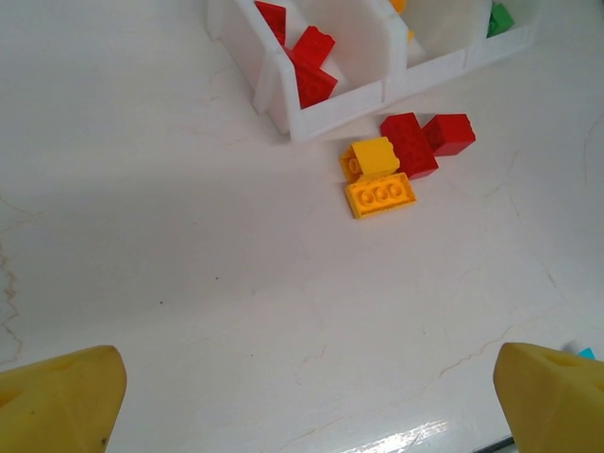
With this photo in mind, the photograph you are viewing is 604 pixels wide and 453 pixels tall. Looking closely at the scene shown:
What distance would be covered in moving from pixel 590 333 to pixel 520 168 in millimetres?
186

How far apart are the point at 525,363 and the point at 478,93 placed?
43.2 centimetres

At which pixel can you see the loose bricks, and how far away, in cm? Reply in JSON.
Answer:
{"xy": [411, 142], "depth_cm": 35.7}

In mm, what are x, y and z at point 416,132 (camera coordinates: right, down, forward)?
(111, -91, 361)

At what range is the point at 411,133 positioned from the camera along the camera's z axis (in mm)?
360

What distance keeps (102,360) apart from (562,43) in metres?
0.661

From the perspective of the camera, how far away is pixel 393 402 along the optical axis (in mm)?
299

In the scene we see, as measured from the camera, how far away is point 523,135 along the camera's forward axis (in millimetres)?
435

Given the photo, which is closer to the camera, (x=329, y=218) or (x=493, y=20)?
(x=329, y=218)

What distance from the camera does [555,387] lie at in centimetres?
7.2

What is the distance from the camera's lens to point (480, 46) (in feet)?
1.281

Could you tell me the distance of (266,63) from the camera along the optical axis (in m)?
0.287

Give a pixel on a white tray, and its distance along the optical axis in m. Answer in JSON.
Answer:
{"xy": [340, 103], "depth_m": 0.321}

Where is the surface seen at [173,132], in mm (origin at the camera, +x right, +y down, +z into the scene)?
(-111, -80, 316)

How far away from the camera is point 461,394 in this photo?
1.040ft

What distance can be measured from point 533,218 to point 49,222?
17.96 inches

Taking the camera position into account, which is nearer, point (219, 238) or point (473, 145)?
point (219, 238)

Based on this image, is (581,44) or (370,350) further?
(581,44)

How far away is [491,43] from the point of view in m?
0.402
